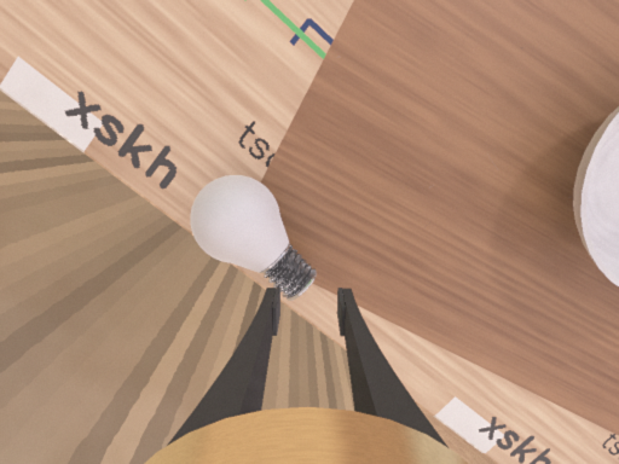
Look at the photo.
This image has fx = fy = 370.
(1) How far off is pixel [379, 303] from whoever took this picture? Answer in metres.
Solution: 0.262 metres
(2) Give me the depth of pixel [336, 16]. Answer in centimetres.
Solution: 21.6 centimetres
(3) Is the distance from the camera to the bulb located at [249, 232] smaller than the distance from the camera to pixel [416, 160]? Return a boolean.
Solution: true
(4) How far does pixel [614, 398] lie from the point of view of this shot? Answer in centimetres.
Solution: 28.8 centimetres
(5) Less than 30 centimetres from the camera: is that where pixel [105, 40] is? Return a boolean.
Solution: true
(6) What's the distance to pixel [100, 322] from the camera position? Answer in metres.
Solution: 0.545 metres
